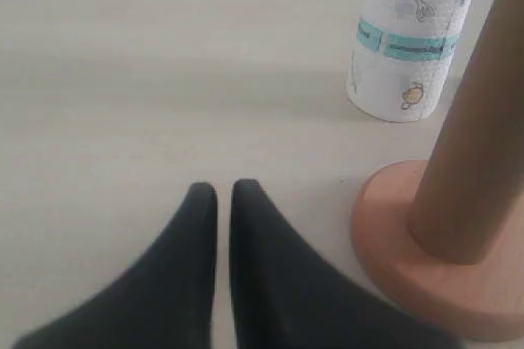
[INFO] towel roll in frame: Yes.
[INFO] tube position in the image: (493, 98)
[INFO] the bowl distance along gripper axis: Not in this picture.
